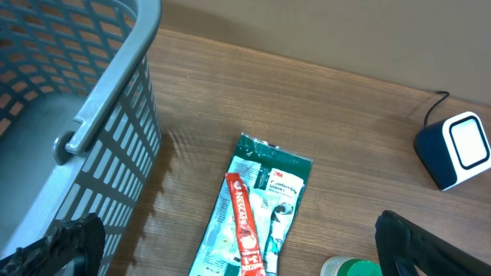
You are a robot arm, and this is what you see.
Prompt: Aligning with the grey basket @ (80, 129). Lateral correction? Vertical correction?
Response: 0.105 m left, 0.008 m up

Prompt: Along the line the hand is pointing, how far ahead of the fingertips does the grey basket lie?
Response: approx. 0.073 m

